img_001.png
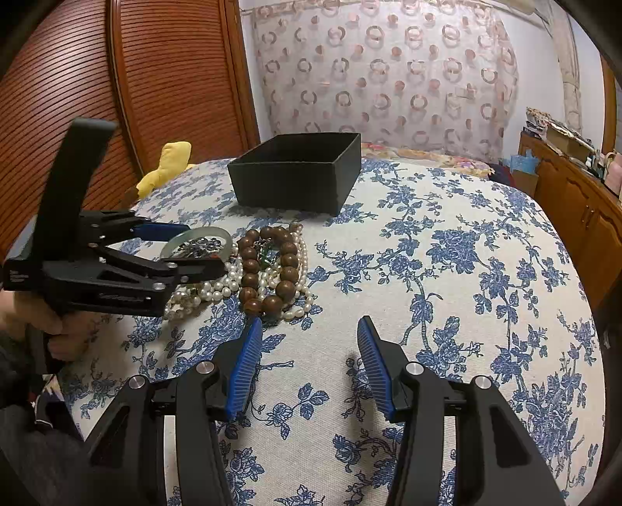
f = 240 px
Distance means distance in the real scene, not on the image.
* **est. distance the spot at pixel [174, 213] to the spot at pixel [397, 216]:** 300 millimetres
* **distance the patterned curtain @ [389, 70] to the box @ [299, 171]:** 2016 millimetres
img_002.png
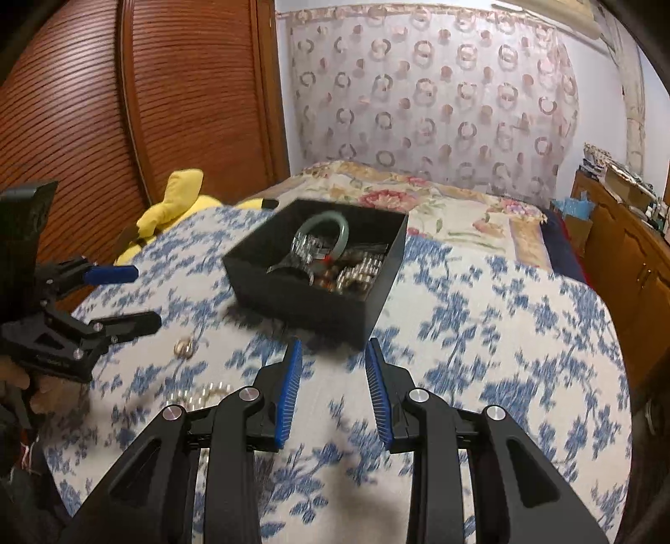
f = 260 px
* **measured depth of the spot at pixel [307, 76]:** 1673 millimetres
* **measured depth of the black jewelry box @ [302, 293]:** 179 millimetres
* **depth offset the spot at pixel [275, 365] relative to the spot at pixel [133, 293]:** -169 millimetres
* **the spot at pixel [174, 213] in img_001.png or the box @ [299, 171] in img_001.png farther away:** the spot at pixel [174, 213] in img_001.png
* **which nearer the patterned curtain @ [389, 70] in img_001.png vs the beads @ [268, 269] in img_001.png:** the beads
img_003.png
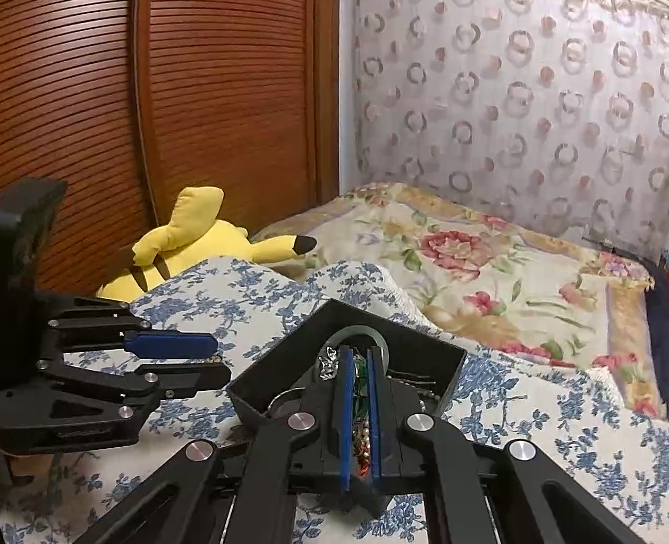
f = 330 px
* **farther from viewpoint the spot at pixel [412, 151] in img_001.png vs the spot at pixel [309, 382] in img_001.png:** the spot at pixel [412, 151] in img_001.png
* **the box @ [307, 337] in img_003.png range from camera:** 275 millimetres
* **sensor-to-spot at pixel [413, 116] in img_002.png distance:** 1601 millimetres
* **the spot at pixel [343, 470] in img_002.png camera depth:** 126 millimetres
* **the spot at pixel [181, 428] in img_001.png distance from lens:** 47 millimetres
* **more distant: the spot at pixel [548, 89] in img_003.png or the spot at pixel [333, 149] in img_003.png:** the spot at pixel [333, 149] in img_003.png
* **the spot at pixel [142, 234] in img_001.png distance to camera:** 184 millimetres
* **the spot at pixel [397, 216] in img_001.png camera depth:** 231 millimetres
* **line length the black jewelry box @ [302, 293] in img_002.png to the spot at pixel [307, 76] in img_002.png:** 2310 millimetres
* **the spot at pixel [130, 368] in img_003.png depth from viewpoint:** 295 millimetres
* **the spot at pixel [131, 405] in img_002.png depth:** 153 millimetres
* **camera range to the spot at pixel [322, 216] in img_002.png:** 279 millimetres
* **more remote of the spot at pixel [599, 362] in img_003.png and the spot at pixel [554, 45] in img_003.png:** the spot at pixel [554, 45] in img_003.png
